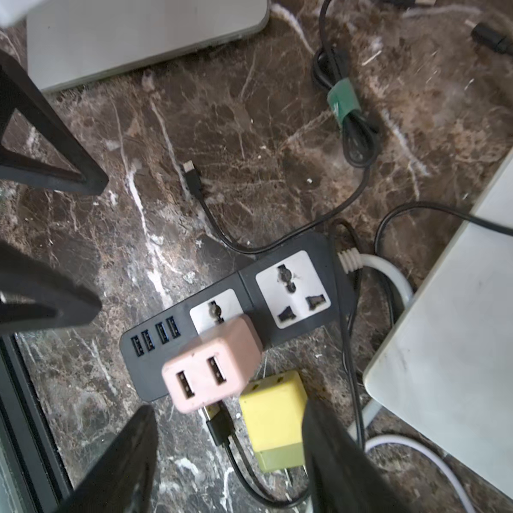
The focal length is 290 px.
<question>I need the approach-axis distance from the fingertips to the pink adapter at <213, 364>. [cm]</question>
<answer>3.9 centimetres in the pointing direction.</answer>
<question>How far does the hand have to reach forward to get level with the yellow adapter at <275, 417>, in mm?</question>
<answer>54 millimetres more.</answer>
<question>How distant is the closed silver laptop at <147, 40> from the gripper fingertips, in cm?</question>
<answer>Looks like 24.5 centimetres.</answer>
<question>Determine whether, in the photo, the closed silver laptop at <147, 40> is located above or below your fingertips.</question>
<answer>In the photo, the closed silver laptop at <147, 40> is above the fingertips.</answer>
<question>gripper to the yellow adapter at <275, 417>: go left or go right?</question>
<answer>Confirmed: right.</answer>
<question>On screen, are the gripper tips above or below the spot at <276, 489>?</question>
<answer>In the photo, the gripper tips are above the spot at <276, 489>.</answer>
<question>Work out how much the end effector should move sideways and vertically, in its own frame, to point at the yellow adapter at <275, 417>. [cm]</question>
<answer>Move 2.6 centimetres right and 7.4 centimetres down.</answer>
